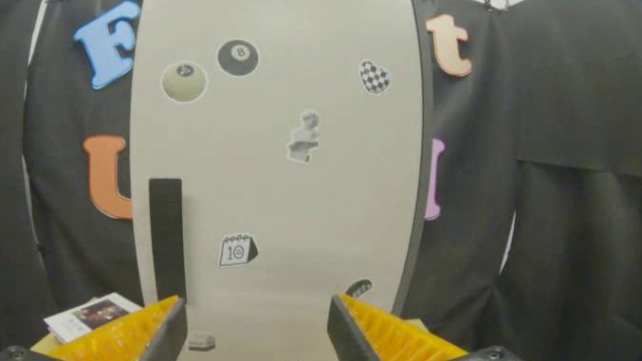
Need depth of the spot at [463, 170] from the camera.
about 97.6cm
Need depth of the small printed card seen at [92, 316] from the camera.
about 57.2cm
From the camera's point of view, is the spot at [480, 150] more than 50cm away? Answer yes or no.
yes
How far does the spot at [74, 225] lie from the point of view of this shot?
about 82.6cm
